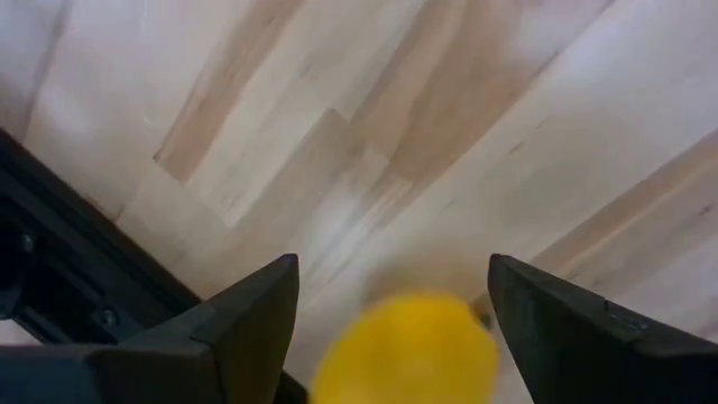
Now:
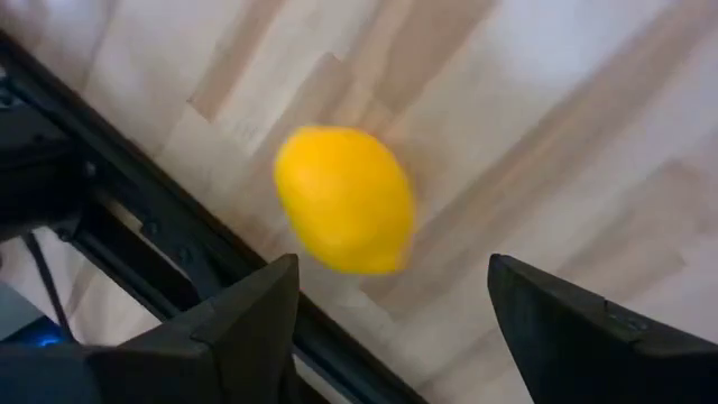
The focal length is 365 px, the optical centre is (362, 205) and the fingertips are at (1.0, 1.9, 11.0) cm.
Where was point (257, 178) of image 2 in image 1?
[241, 251]
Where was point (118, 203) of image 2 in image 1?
[70, 272]
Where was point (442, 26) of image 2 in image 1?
[483, 84]
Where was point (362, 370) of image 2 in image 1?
out of view
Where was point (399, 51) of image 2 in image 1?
[425, 112]
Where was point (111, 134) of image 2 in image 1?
[61, 193]
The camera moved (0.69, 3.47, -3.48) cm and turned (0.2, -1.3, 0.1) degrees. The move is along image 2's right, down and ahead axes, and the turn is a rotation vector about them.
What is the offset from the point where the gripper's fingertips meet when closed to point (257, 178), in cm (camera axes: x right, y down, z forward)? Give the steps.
Same point in image 1: (241, 251)
Lens distortion: small
With the camera's turn undone = (241, 251) rotated by (-0.2, 1.3, -0.1) degrees = (250, 252)
Disparity in y = 252 - 178 = 74 px
Pixels from centre = 252 - 205 = 47 px
Depth = (focal length * move down - pixels from centre * move ahead) / disparity = (365 * 3.47 - 47 * (-3.48)) / 74 = (1266.55 - (-163.56)) / 74 = 1430.11 / 74 = 19.3 cm
Right of the camera = (x - centre x) * depth / focal length = (257 - 362) * 19.3 / 365 = -5.6 cm
Down from the camera = (y - centre y) * depth / focal length = (178 - 205) * 19.3 / 365 = -1.4 cm
Offset = (right, down, depth) - fingertips = (-5.6, -1.4, 19.3) - (1.0, 1.9, 11.0) = (-6.6, -3.3, 8.3) cm
Between the fingers? no
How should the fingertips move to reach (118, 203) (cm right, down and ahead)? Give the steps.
Same point in image 1: (70, 272)
Lens distortion: small
With the camera's turn undone = (70, 272) rotated by (-0.2, 1.3, -0.1) degrees = (83, 273)
Disparity in y = 273 - 203 = 70 px
Pixels from centre = 273 - 205 = 68 px
Depth = (focal length * move down - pixels from centre * move ahead) / disparity = (365 * 3.47 - 68 * (-3.48)) / 70 = (1266.55 - (-236.64)) / 70 = 1503.19 / 70 = 21.5 cm
Right of the camera ~ -14.5 cm
Down from the camera ~ -0.1 cm
Offset = (right, down, depth) - fingertips = (-14.5, -0.1, 21.5) - (1.0, 1.9, 11.0) = (-15.5, -2.0, 10.5) cm
Between the fingers? no
